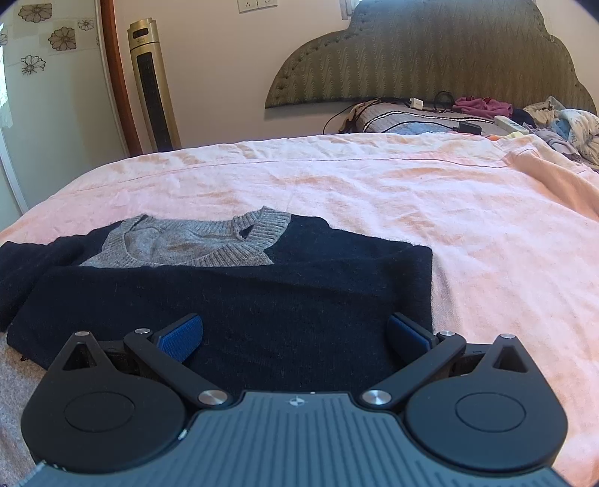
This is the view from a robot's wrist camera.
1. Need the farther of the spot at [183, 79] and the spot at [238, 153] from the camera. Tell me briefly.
It would be the spot at [183, 79].
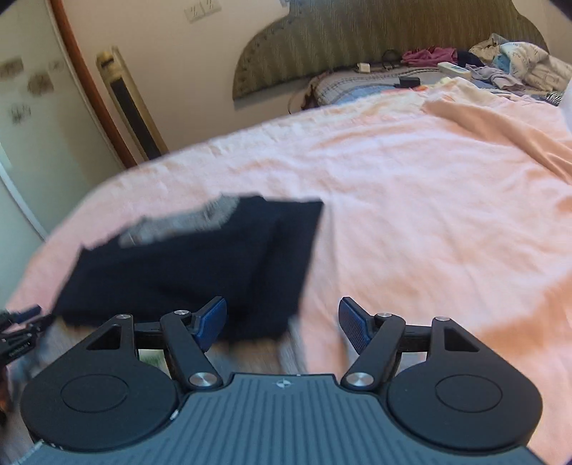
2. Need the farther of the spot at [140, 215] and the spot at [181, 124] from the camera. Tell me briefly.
It would be the spot at [181, 124].
